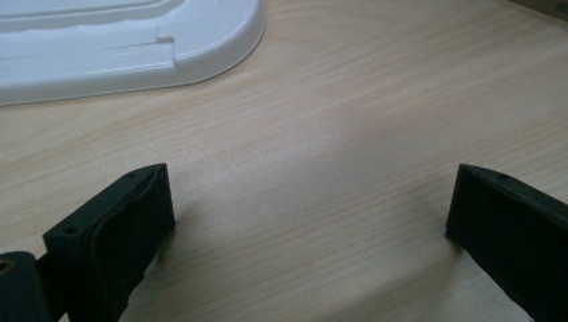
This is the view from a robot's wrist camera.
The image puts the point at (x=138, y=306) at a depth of 9.1 cm.
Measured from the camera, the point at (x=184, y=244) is 9.9 cm away.
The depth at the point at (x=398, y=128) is 11.8 cm.
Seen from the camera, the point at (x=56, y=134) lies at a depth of 11.9 cm.
